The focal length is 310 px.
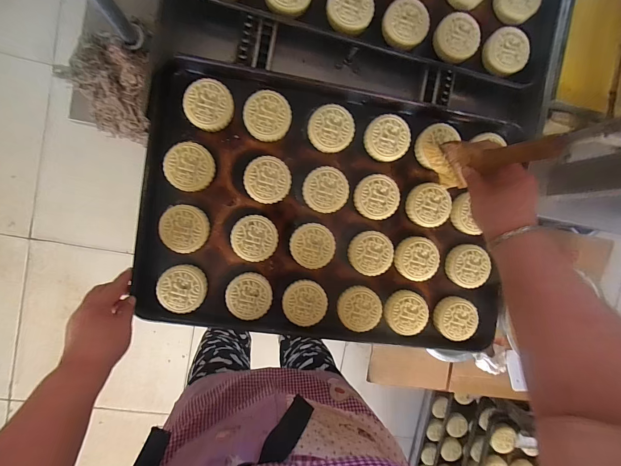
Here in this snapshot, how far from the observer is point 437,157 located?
48.8 cm

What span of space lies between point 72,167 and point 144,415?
3.102 ft

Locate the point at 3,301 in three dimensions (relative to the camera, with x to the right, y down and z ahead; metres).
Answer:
(-1.074, 0.241, 1.080)

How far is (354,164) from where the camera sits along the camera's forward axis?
51.5 centimetres

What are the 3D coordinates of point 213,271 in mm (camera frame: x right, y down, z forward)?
(-157, 62, 502)

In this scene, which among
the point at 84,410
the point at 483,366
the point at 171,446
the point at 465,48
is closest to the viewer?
the point at 84,410

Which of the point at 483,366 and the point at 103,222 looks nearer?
the point at 483,366

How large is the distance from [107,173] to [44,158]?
18.6cm

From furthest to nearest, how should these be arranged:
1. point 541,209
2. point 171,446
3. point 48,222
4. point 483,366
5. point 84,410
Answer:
1. point 48,222
2. point 483,366
3. point 541,209
4. point 171,446
5. point 84,410

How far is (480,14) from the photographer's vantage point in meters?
0.54

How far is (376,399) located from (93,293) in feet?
4.10

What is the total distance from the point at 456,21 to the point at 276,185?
392 mm

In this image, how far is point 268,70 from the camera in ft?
1.57

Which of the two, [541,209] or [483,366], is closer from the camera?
[541,209]

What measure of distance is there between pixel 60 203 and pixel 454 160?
1.28 m

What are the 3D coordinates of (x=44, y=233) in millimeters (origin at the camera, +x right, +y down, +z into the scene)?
(-947, 2, 1101)

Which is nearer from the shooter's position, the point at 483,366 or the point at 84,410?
the point at 84,410

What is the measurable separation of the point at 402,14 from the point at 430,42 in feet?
0.22

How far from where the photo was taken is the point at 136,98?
45.9 centimetres

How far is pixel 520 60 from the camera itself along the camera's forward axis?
51.8cm

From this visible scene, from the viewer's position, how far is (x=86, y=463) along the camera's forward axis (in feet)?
3.69

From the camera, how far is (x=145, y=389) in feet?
3.80

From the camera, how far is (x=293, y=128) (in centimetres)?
50.6
